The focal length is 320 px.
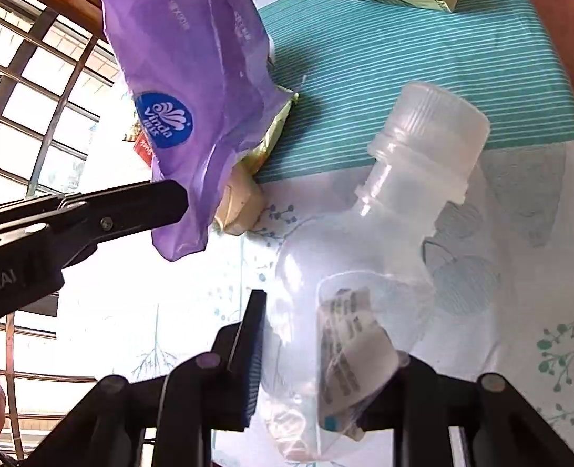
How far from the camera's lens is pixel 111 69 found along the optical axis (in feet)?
2.453

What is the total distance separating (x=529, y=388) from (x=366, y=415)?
0.334 ft

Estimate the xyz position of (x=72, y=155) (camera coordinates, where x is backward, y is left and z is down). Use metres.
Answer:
(-0.674, 0.553, -0.189)

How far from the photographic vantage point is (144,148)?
0.240m

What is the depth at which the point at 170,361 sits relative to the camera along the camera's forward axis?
0.242 m

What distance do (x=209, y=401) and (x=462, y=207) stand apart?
0.143 m

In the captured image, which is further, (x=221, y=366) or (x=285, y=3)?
(x=285, y=3)

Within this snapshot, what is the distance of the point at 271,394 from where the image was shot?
96mm

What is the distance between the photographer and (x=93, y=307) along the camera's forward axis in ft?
1.134

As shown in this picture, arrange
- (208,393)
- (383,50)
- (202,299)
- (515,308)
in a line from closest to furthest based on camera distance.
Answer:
(208,393) < (515,308) < (383,50) < (202,299)

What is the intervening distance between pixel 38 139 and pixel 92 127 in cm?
16.6

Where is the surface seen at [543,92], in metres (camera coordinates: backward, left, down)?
(-0.126, -0.146, -0.078)

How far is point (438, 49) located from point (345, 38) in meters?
0.079

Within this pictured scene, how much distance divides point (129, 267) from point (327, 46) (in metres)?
0.283

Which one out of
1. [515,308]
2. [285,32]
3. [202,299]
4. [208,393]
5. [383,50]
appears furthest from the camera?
[285,32]

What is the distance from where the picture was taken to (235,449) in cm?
18.7

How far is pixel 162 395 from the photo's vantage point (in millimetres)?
72

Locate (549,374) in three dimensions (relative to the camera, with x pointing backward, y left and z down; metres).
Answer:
(-0.102, -0.121, 0.069)

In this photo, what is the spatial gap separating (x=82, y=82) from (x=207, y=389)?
915 millimetres

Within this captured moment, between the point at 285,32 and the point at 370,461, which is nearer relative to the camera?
the point at 370,461

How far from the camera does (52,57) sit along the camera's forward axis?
0.581 metres

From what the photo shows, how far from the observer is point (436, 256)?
5.88 inches

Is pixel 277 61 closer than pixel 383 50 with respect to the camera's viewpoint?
No
